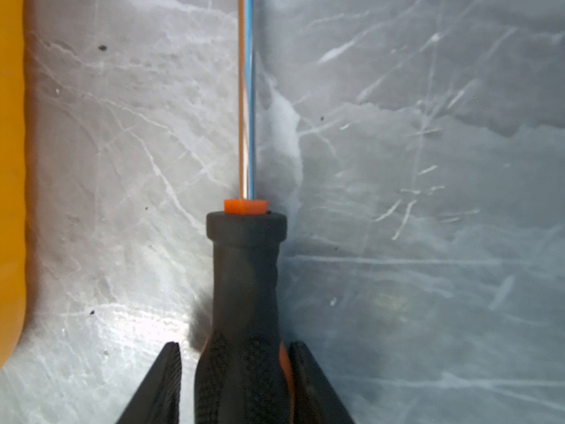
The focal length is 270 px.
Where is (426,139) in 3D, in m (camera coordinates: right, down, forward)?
(0.043, -0.021, 0.091)

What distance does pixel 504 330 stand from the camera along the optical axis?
0.318ft

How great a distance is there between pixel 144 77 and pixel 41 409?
14.3cm

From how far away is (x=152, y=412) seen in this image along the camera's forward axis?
0.061 metres

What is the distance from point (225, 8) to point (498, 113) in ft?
0.295

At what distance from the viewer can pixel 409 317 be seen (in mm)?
98

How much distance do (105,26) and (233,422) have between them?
129 millimetres

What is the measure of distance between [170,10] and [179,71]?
0.020m

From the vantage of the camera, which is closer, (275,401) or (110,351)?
(275,401)

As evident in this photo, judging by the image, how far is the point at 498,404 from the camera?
0.327 ft

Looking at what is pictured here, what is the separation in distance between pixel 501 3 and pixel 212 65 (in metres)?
0.086

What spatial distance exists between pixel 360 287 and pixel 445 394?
42 millimetres

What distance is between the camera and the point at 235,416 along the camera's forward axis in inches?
2.93

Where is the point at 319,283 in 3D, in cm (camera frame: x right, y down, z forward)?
(1.2, 2.3, 9.8)

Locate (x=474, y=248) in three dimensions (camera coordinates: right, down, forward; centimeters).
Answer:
(5.8, 1.0, 9.4)

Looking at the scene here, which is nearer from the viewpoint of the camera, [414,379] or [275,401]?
[275,401]

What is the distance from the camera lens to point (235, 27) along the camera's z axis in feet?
0.292

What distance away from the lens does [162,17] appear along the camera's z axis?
8.9 cm

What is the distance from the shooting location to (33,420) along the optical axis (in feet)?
0.365

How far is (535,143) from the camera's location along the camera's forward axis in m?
0.090
